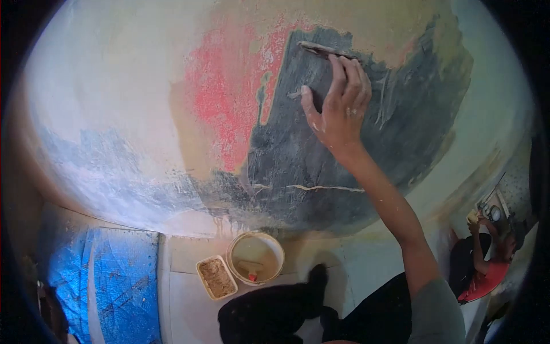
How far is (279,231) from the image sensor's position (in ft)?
2.20

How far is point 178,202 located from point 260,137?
33.6 cm

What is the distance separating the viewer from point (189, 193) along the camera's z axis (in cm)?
44.1

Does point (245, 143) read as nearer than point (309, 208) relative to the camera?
Yes

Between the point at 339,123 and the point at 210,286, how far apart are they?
683 mm

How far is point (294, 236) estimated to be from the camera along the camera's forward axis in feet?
2.41

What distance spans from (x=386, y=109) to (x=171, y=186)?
53.5 cm

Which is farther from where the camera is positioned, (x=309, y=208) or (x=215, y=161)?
(x=309, y=208)

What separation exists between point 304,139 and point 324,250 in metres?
0.62

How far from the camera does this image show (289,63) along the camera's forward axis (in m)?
0.22

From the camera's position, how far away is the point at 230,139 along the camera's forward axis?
1.049 ft

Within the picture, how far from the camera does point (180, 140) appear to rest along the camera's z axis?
1.005 feet

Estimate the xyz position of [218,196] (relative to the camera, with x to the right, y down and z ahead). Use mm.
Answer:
(-145, 56, 458)

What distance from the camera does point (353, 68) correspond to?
0.19 metres

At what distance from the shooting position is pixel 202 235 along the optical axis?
665 millimetres

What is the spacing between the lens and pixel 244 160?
1.192ft

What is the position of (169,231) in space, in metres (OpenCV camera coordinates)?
(-0.450, 0.243, 0.647)

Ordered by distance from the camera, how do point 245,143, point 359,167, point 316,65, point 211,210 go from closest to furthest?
point 316,65 < point 359,167 < point 245,143 < point 211,210

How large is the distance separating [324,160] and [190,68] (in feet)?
1.04

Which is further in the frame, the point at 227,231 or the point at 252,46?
the point at 227,231

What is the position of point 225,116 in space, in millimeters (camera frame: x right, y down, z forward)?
(-80, -101, 280)

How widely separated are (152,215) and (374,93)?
748mm

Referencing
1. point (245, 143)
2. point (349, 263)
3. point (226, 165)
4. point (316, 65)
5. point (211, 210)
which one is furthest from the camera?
point (349, 263)
